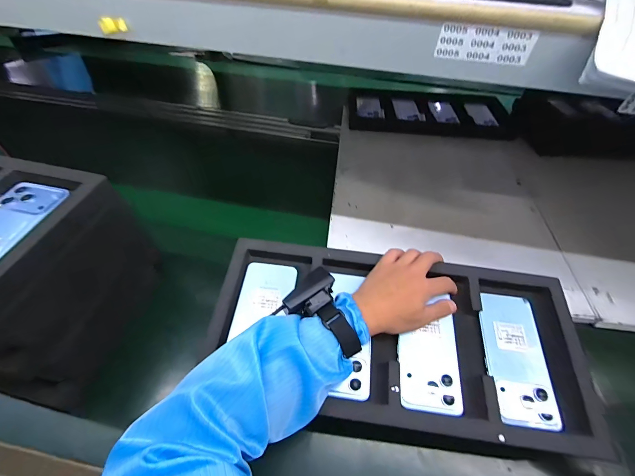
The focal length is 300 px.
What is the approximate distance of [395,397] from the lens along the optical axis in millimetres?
350

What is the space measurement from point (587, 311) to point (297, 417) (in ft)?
1.672

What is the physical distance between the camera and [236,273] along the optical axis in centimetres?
41.8

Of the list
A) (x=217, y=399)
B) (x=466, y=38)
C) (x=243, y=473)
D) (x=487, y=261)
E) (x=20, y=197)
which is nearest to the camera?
(x=243, y=473)

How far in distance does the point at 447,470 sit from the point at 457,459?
19 mm

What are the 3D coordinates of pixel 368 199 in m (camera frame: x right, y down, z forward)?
(0.114, -0.086, 0.665)

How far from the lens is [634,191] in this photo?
0.729 meters

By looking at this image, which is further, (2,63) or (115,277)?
(2,63)

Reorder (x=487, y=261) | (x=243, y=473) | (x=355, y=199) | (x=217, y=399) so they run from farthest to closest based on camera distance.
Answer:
(x=355, y=199)
(x=487, y=261)
(x=217, y=399)
(x=243, y=473)

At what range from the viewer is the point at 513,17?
0.911 feet

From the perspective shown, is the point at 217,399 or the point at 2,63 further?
the point at 2,63

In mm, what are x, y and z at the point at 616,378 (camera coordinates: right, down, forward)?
(471, 222, 467)

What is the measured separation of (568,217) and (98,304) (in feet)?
3.816

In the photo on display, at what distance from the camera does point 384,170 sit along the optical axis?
28.36 inches

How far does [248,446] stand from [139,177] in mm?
1023

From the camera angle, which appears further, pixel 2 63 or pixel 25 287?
pixel 2 63

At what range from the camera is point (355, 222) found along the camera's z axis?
621mm

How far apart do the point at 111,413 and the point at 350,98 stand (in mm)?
962

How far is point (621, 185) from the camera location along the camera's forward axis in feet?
2.456

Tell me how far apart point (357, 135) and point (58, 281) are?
726 mm

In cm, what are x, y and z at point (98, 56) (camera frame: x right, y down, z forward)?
(-89.9, -75.0, 121.6)

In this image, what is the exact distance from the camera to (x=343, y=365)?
33.9cm

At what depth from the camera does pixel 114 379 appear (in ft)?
1.401
